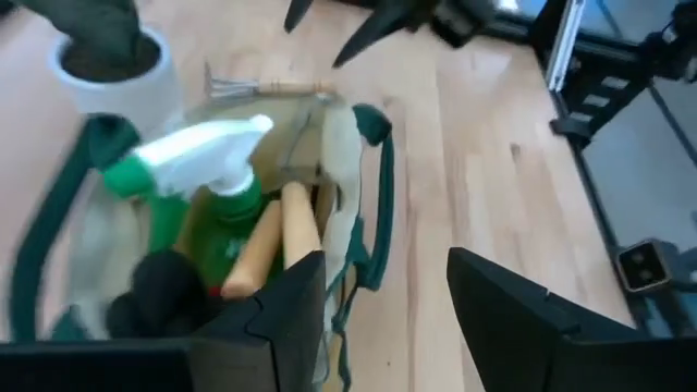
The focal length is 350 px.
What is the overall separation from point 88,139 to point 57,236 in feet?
0.153

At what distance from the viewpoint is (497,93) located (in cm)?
51.6

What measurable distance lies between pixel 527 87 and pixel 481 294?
0.552 metres

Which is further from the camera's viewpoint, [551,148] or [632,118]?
[632,118]

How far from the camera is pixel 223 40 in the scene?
0.467m

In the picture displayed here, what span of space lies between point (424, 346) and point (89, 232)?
0.816 ft

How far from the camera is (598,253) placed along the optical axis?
384mm

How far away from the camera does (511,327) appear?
71mm

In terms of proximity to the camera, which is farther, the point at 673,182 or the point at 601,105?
the point at 673,182

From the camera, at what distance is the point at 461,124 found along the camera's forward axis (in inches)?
18.17

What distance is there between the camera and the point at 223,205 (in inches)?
8.03

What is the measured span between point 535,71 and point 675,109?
2.352 m

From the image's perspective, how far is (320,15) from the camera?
1.786 feet

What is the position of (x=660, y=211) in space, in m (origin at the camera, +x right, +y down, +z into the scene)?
(1.416, 0.055, 1.595)

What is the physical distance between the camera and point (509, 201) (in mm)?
402

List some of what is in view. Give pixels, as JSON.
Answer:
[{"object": "pale wooden tool handle", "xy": [265, 242]}]

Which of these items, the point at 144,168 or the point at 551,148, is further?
the point at 551,148

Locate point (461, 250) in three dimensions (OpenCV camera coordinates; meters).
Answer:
(0.032, 0.015, 0.104)
